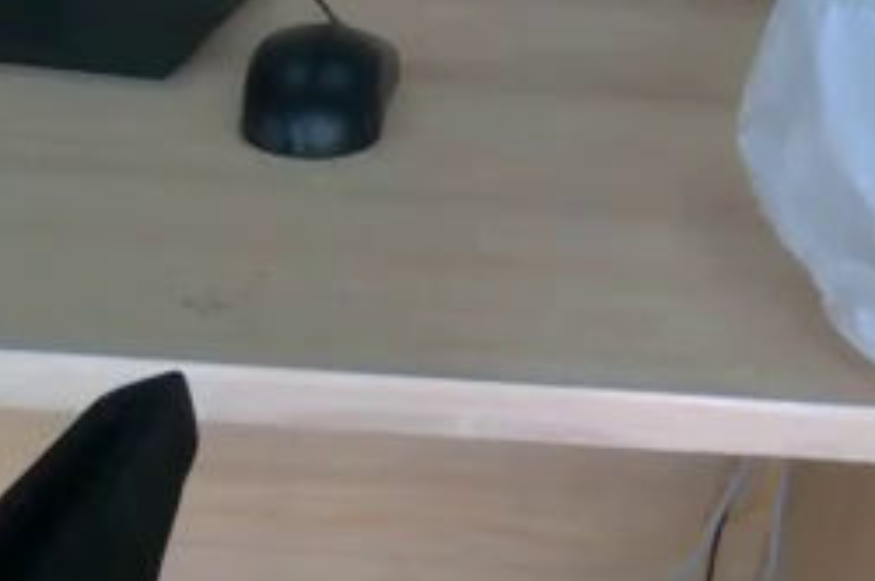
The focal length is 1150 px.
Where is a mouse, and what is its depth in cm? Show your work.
Location: (316, 89)
Edges: (245, 83), (391, 97)
Size in pixels = sqrt((391 - 245)^2 + (97 - 83)^2) = 147 px
Real size ≈ 5.1 cm
Depth = focal length * real size / size in pixels = 1150 * 5.1 / 147 = 39.9 cm
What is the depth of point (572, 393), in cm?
27.7
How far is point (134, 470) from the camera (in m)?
0.12
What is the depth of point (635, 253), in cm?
35.0
